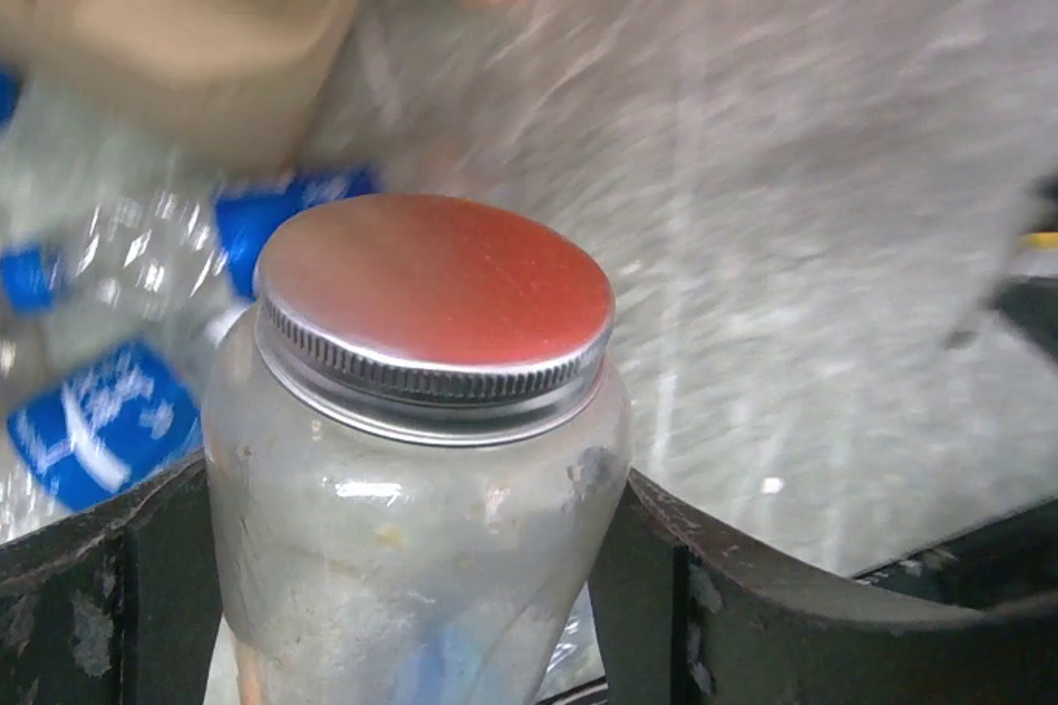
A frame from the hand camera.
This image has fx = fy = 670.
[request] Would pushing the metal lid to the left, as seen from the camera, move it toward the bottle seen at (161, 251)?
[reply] yes
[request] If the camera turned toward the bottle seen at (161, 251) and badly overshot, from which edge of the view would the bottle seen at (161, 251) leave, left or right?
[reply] right
